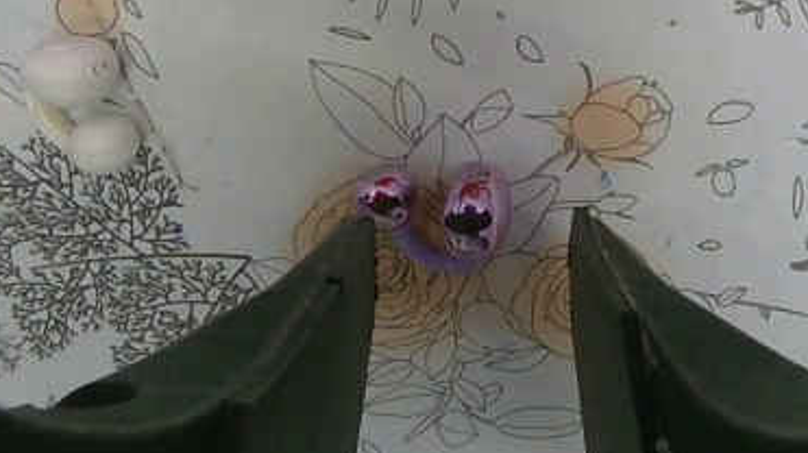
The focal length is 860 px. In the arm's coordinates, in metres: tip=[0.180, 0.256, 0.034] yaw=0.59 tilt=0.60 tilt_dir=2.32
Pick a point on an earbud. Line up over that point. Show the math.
Earbud: at (70, 70)
Spot straight below the gripper: (476, 222)
Error right in the image ≈ -0.075 m
Error up in the image ≈ 0.026 m
Image right, in the arm's axes = (cos(yaw), sin(yaw)) = (cos(0.59), sin(0.59)) = (0.831, 0.556)
Image up, in the arm's axes = (-sin(yaw), cos(yaw)) = (-0.556, 0.831)
Move = error right · image right + error up · image up = -0.075 · (0.831, 0.556) + 0.026 · (-0.556, 0.831) = (-0.077, -0.020) m
Target = tip + move = (0.180, 0.256) + (-0.077, -0.020) = (0.103, 0.236) m
Length of the move = √((-0.077)² + (-0.020)²) = 0.080 m
Lined up already (within 0.02 m)? 0.080 ≥ 0.02, so no
